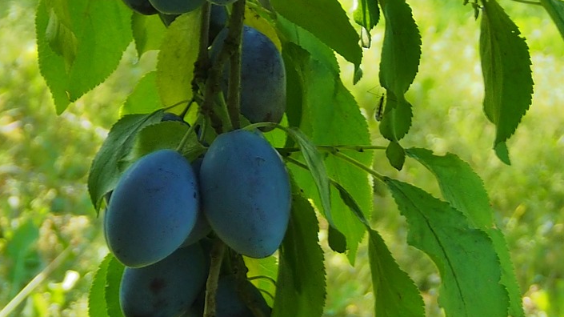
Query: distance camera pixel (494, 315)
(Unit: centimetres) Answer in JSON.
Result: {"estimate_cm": 55.1}
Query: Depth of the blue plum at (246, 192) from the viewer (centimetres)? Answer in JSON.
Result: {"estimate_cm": 51.1}
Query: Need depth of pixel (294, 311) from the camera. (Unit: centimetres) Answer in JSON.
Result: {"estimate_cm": 55.5}
